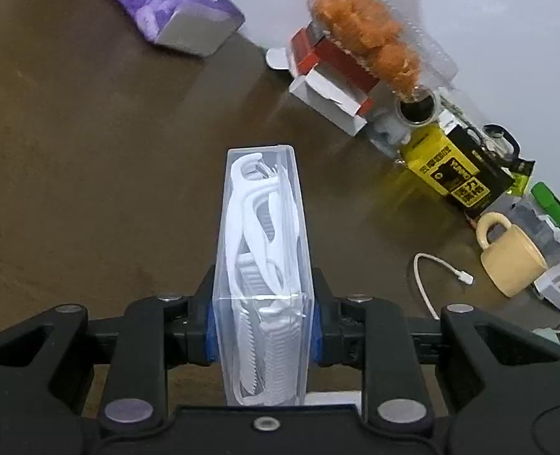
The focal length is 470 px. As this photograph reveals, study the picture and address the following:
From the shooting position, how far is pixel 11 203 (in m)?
0.206

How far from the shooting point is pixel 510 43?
2.189ft

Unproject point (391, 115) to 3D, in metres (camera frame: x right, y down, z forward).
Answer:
(0.177, -0.173, 0.704)

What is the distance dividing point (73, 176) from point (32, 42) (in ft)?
0.435

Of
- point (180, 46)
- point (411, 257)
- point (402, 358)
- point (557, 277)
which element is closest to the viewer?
point (402, 358)

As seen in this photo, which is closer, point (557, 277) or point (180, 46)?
point (180, 46)

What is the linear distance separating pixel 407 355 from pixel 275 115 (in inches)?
17.87

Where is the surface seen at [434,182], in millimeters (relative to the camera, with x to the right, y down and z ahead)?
(264, -72, 764)

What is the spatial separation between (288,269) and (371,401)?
0.053 m

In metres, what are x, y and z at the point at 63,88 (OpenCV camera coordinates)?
(-0.150, -0.093, 0.288)

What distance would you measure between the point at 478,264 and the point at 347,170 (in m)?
0.293

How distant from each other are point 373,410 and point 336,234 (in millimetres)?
363

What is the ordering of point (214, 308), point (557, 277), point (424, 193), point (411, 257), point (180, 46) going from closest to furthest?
1. point (214, 308)
2. point (180, 46)
3. point (411, 257)
4. point (424, 193)
5. point (557, 277)

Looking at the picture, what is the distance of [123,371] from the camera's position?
0.073 metres

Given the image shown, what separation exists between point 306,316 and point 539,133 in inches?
33.60

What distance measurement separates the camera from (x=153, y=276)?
0.246m

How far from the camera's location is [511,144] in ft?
2.554

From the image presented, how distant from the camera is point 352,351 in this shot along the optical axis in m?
0.101

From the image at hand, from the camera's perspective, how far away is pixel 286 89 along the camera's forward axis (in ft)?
1.962

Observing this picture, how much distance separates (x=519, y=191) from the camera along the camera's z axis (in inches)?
29.91

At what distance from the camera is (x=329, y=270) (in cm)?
37.5

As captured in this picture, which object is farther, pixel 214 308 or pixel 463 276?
pixel 463 276
